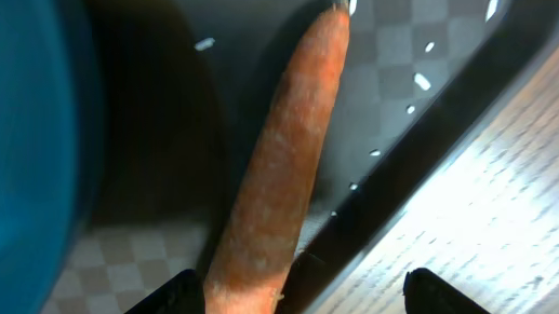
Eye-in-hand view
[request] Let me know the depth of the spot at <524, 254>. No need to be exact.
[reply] Relative to the camera, the spot at <524, 254> sits at a depth of 0.14 metres.
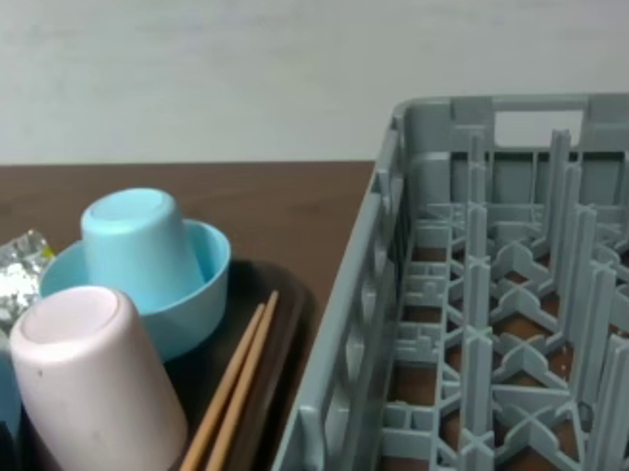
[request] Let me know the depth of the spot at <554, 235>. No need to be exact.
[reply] Relative to the camera, the spot at <554, 235> sits at a depth of 0.41 metres.
